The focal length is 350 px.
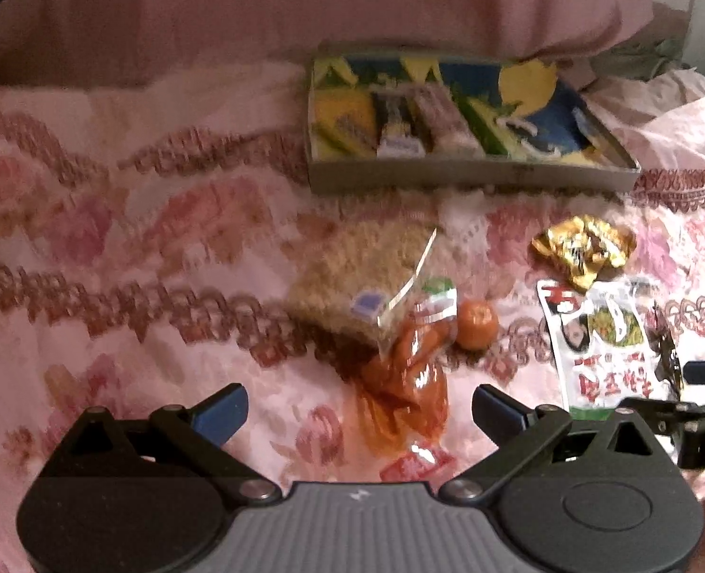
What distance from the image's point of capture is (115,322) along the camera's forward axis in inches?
8.67

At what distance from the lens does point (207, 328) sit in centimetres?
21.4

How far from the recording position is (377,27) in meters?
0.44

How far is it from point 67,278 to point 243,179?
0.19 meters

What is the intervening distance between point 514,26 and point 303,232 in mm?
484

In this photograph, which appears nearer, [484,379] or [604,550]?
[604,550]

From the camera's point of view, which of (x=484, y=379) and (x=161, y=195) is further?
(x=161, y=195)

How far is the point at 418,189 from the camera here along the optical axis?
29.2 cm

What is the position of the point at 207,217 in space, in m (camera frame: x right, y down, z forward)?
(-0.119, -0.058, 0.270)

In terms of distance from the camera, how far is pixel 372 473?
0.16 m

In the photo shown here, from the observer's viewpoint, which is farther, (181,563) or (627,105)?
(627,105)

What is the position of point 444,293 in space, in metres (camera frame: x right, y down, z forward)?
(0.060, 0.005, 0.225)

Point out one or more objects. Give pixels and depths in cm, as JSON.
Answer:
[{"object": "orange snack pouch", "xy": [404, 385], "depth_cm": 17.5}, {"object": "pink floral-patterned bedspread", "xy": [119, 237], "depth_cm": 27.0}, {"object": "plain pink fabric mound", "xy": [261, 15], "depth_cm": 44.7}]

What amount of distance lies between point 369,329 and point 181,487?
5.23 inches

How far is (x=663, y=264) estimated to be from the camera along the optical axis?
0.818 ft

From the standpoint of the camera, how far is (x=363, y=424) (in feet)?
0.57

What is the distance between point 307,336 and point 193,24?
587 millimetres

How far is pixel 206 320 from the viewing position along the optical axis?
0.22 m
